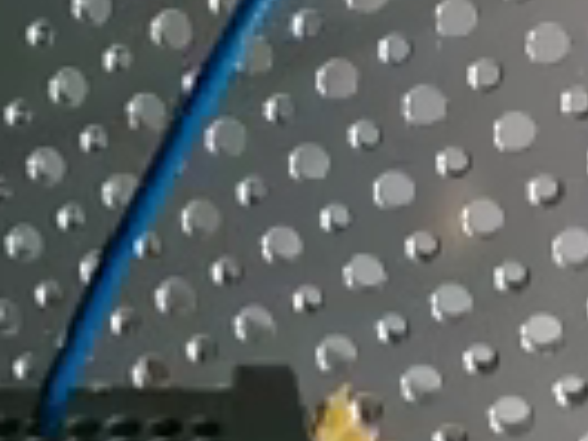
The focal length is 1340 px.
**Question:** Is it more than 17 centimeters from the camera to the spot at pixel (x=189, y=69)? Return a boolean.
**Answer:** true

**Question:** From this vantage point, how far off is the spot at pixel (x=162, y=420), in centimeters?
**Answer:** That's 12.0 centimeters.

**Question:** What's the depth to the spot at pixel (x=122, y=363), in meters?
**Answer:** Close to 0.324 meters.

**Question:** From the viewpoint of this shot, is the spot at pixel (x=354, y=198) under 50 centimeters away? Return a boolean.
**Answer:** true

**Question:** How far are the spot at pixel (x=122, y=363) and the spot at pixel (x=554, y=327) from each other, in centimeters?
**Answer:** Just about 9.9 centimeters.

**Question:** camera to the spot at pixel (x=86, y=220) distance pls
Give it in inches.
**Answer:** It's roughly 12.6 inches from the lens.

